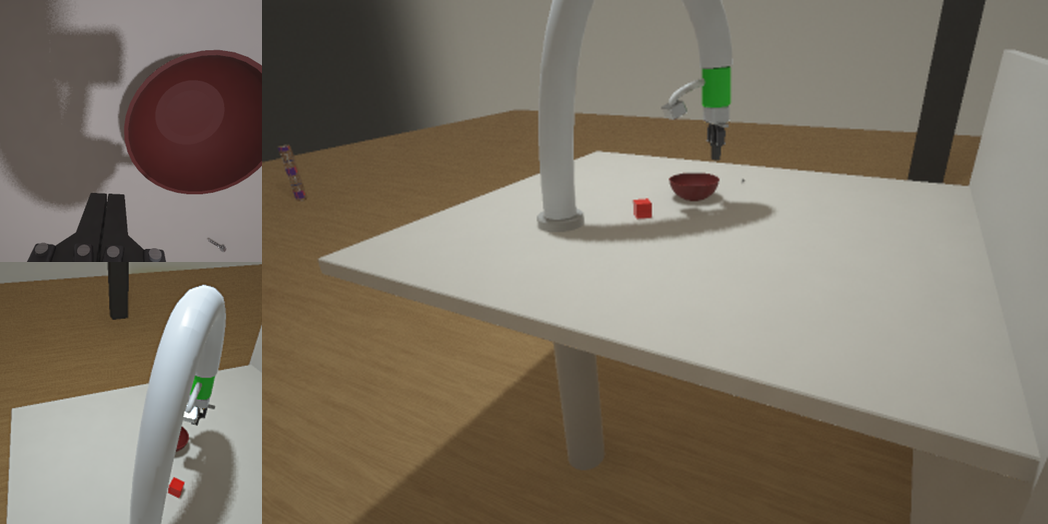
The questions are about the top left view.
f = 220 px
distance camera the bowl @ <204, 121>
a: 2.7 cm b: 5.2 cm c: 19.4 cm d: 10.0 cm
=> c: 19.4 cm
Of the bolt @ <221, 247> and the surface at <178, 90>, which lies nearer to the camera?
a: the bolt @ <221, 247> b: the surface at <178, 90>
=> b: the surface at <178, 90>
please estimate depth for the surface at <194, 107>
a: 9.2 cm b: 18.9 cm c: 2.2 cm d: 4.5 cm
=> b: 18.9 cm
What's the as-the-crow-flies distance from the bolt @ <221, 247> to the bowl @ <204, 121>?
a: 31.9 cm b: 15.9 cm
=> b: 15.9 cm
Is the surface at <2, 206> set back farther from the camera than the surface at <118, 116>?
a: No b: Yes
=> b: Yes
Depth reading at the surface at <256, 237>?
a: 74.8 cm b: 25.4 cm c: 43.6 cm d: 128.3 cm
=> b: 25.4 cm
